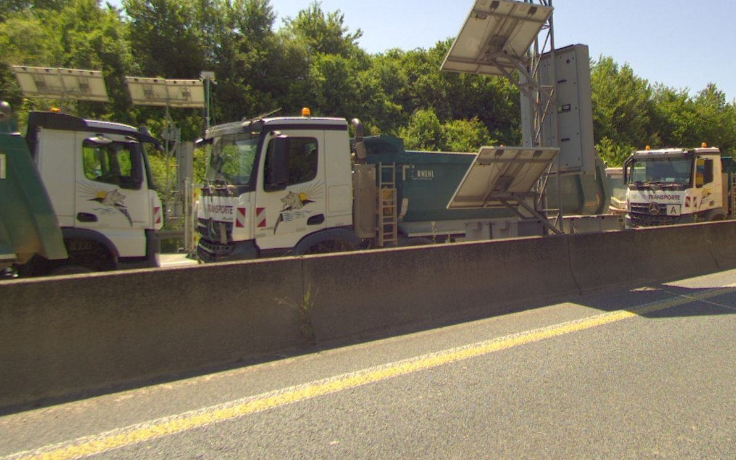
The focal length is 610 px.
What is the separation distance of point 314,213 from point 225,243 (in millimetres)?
1416

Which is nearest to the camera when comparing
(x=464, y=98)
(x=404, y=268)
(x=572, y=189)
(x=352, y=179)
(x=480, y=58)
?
(x=404, y=268)

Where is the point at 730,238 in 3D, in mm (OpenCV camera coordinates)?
(6752, 186, 10753)

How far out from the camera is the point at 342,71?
39.4 meters

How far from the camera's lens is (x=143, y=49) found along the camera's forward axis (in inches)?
1365

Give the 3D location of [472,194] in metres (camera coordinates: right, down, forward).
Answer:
(1.67, -0.54, 9.68)

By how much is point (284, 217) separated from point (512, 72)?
4419mm

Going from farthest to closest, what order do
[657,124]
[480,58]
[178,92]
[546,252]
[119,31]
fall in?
[657,124]
[119,31]
[178,92]
[480,58]
[546,252]

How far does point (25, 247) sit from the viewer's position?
28.3 ft

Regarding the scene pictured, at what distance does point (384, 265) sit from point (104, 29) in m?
33.2

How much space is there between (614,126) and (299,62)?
26442mm

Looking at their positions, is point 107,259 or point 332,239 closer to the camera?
point 332,239

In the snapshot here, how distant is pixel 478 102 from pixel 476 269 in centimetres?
3698

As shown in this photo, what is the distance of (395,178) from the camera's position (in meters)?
10.7

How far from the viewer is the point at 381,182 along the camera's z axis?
34.5 feet

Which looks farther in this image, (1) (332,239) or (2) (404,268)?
(1) (332,239)

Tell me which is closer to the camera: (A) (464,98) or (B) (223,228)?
(B) (223,228)

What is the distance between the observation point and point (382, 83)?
41.1 metres

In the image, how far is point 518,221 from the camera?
874cm

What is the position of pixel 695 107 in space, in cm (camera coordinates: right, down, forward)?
(3400, -1216, 5944)

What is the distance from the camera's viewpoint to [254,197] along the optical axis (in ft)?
31.2

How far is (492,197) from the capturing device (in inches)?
384

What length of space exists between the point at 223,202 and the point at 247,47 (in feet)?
103
